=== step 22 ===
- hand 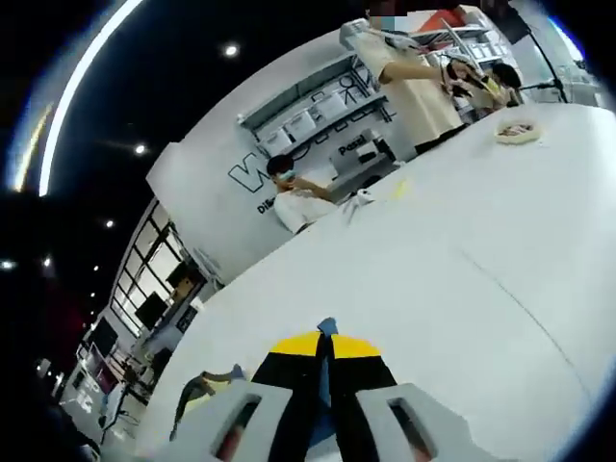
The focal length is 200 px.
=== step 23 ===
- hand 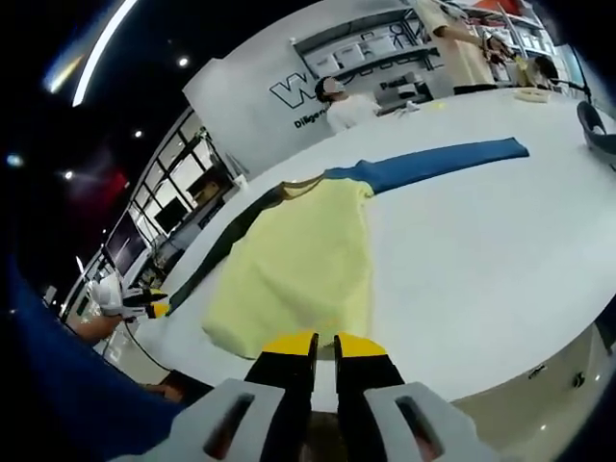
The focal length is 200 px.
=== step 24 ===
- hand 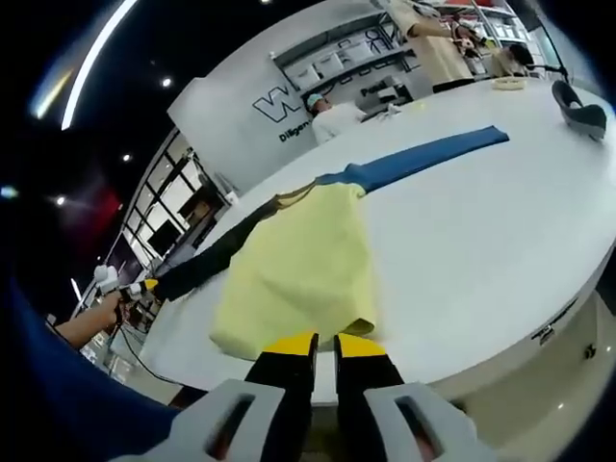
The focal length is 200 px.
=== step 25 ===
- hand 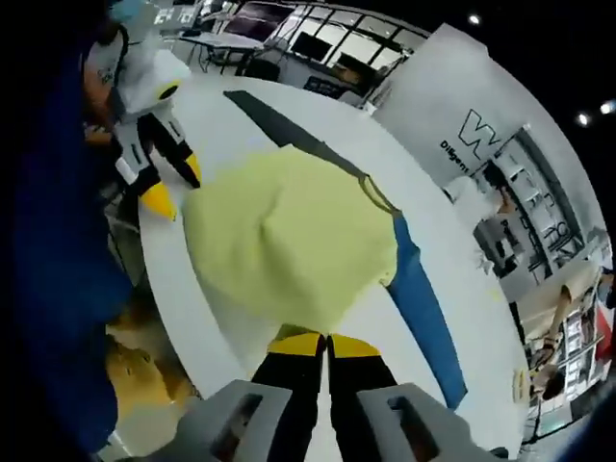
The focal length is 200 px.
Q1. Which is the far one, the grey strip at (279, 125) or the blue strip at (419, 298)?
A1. the grey strip

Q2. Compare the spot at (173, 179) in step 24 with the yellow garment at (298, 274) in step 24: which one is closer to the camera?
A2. the yellow garment at (298, 274) in step 24

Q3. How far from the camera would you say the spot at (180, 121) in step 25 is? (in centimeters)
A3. 28cm

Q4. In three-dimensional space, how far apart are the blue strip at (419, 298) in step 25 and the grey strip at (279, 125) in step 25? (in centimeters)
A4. 49cm

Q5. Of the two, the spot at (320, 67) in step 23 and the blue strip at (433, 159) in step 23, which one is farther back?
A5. the spot at (320, 67) in step 23

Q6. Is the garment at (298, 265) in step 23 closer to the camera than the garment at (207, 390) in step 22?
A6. yes

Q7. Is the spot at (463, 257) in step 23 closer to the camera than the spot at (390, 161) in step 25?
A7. yes

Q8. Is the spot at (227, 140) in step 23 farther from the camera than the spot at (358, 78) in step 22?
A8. yes

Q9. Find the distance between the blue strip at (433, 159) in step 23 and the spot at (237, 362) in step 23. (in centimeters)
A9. 43cm

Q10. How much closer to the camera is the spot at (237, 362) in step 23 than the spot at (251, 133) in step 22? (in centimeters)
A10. 210cm

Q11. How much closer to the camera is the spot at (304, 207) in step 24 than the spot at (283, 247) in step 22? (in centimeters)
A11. 57cm

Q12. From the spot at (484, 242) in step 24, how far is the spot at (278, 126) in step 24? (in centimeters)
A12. 295cm

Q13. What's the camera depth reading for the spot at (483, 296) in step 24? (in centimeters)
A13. 11cm

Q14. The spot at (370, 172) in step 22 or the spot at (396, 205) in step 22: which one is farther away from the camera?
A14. the spot at (370, 172) in step 22

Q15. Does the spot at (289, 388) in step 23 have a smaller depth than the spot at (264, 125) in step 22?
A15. yes

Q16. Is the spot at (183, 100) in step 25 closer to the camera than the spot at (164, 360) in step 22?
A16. yes

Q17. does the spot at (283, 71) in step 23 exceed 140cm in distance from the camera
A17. yes

